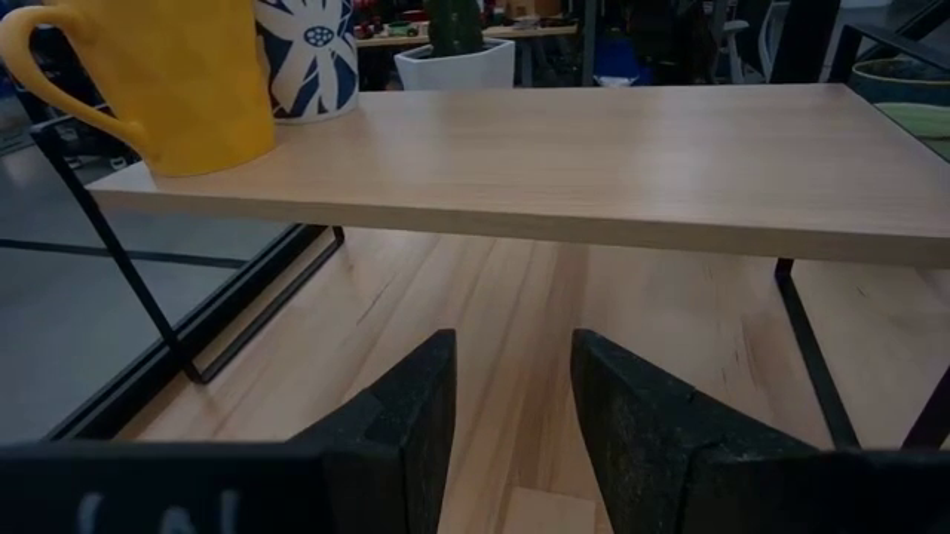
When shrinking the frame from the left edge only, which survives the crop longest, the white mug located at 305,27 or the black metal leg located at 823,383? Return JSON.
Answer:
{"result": "the black metal leg"}
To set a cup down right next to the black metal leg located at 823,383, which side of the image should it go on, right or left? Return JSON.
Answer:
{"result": "right"}
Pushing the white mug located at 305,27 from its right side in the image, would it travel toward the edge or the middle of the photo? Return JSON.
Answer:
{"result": "the edge"}
